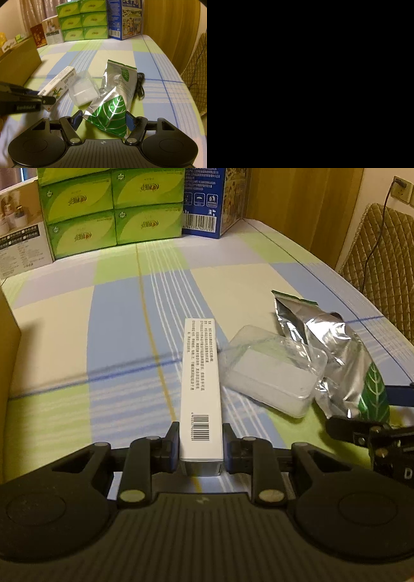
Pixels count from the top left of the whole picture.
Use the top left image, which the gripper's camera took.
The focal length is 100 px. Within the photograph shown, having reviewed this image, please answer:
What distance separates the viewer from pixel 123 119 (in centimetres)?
12.6

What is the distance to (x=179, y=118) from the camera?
0.510 feet

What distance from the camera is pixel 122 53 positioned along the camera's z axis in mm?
348

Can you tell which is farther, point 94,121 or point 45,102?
point 45,102

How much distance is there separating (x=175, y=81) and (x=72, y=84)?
29.6 centimetres

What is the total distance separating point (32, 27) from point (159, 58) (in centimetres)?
72.8

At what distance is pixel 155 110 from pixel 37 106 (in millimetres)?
219

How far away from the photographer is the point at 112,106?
5.24 inches

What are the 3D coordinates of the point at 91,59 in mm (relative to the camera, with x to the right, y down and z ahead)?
(-42, -105, 331)

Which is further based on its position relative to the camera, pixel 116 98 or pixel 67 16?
pixel 67 16

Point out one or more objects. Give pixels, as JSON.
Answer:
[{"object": "coiled black cable", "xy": [140, 86]}]

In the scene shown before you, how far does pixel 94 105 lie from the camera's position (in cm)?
13.8

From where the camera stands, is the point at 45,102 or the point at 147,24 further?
the point at 147,24

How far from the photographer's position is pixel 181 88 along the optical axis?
0.212 metres

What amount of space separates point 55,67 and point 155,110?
0.343m

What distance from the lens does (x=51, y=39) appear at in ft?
1.603

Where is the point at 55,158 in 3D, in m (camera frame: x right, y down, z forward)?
(-0.026, 0.038, 0.038)

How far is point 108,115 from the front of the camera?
0.129 metres
